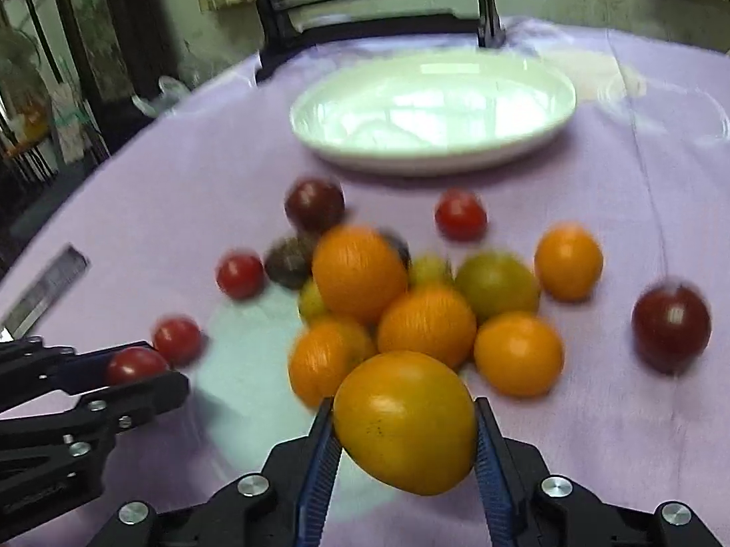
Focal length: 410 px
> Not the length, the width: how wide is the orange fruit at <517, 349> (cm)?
approx. 3.9 cm
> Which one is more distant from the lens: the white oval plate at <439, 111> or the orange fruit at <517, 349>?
the white oval plate
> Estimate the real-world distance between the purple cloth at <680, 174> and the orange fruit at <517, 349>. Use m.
approx. 0.230 m
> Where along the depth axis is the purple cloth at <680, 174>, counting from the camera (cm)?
approx. 26.1 cm
